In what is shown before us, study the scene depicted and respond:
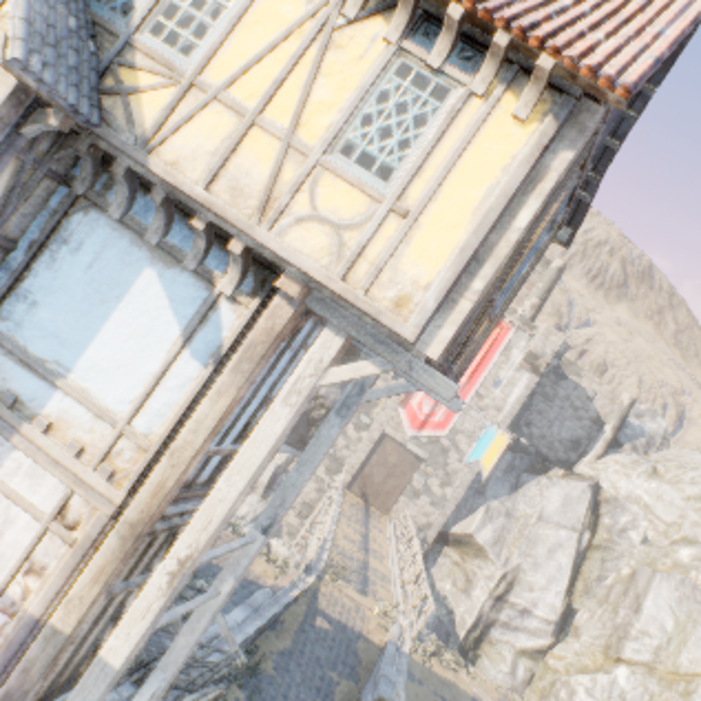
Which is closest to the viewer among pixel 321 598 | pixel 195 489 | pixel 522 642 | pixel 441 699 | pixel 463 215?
pixel 463 215

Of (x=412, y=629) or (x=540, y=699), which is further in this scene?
(x=540, y=699)

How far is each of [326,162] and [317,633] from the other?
16.9m

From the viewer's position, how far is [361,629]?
22.2 metres

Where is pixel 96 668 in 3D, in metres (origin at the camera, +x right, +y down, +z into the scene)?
(-2.40, 3.07, 7.20)

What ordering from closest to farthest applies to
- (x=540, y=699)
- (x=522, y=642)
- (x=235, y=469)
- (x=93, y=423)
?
(x=235, y=469) → (x=93, y=423) → (x=540, y=699) → (x=522, y=642)

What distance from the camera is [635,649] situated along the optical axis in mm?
33776

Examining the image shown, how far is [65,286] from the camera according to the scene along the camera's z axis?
26.3 ft

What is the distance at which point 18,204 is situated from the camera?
7830 mm

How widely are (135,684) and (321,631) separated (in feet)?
34.1

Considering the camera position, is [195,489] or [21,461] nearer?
[21,461]

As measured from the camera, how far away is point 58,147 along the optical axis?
7803 millimetres

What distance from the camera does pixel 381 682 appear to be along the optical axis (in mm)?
17053

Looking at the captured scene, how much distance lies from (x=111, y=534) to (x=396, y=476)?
35361 millimetres

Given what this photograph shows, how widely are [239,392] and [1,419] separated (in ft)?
8.51

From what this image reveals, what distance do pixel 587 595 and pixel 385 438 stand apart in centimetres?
1439

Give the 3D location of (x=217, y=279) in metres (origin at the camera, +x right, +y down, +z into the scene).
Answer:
(-1.36, -0.75, 7.68)

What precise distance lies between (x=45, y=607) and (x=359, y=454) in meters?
34.6

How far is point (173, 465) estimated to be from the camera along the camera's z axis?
7.32m

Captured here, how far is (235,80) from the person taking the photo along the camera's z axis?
7.32 metres

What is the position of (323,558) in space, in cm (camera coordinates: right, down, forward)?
(-81, 739, 2555)

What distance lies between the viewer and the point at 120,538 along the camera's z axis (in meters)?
7.32
